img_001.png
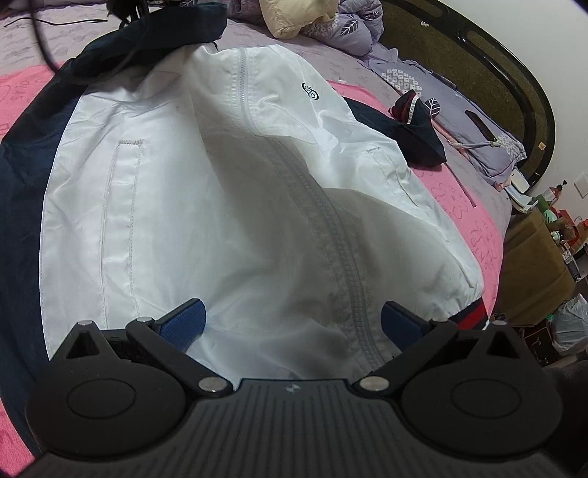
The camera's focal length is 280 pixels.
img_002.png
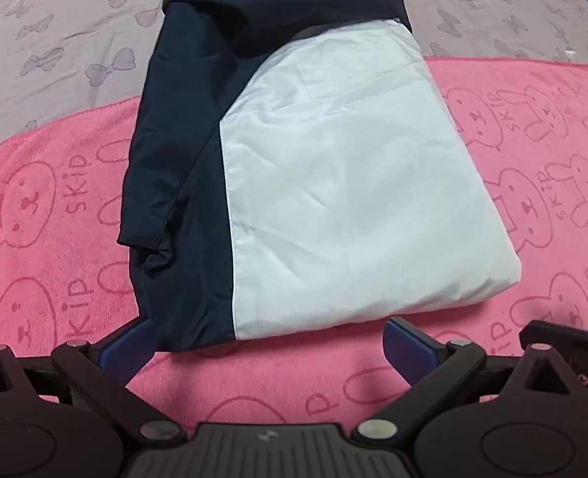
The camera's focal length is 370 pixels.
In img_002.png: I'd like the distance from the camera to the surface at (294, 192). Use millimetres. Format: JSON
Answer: {"answer_mm": 186}
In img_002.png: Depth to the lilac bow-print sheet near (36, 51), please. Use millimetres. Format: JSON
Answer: {"answer_mm": 293}
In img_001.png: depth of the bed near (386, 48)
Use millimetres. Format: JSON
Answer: {"answer_mm": 1100}
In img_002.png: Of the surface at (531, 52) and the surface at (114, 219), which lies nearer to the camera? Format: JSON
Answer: {"answer": "surface at (114, 219)"}
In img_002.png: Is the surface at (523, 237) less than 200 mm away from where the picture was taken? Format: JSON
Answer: {"answer": false}
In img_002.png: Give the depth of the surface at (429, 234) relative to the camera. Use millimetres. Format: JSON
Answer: {"answer_mm": 182}
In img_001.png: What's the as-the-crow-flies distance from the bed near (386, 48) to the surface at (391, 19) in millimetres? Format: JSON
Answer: {"answer_mm": 196}
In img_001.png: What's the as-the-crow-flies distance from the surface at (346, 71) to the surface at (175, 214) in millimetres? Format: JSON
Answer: {"answer_mm": 826}
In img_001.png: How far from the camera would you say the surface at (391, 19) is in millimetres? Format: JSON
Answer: {"answer_mm": 1020}
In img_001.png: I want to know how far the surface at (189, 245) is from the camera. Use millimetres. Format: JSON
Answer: {"answer_mm": 148}
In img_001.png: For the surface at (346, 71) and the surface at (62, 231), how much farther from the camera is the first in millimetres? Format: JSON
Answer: {"answer_mm": 630}
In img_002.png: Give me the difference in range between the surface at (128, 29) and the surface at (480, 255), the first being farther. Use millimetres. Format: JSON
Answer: {"answer_mm": 132}
